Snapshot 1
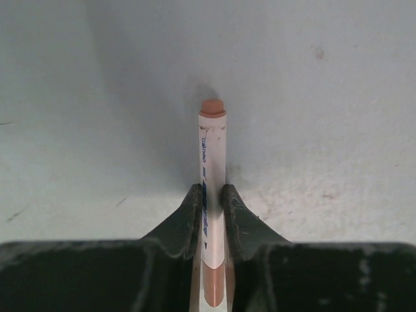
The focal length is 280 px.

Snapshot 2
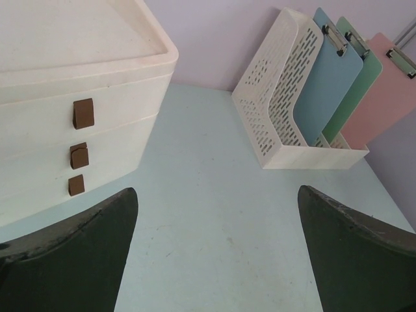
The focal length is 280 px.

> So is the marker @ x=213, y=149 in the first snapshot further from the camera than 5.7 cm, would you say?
Yep
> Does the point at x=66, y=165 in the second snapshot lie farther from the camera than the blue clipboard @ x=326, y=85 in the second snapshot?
Nope
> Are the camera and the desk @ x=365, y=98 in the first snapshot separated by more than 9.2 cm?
Yep
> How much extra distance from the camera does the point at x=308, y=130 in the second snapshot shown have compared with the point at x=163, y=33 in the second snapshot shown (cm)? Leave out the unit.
32
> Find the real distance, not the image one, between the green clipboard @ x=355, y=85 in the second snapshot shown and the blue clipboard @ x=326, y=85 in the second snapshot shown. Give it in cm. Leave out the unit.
6
